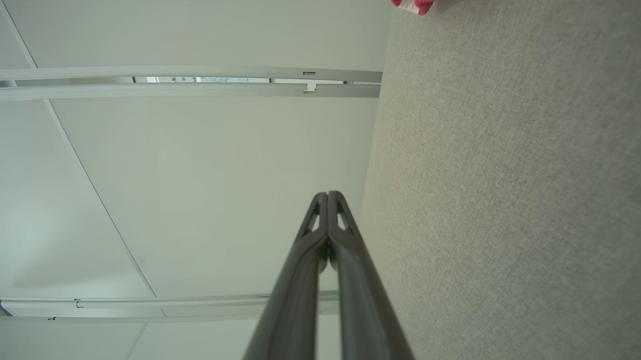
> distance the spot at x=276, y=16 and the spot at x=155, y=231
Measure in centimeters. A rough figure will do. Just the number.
85
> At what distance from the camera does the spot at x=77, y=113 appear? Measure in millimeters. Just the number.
679
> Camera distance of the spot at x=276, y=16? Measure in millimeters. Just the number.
615
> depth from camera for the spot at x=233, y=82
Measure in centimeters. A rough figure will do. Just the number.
68
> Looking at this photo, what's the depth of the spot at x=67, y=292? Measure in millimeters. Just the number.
1033
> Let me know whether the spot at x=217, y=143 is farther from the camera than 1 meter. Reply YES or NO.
NO
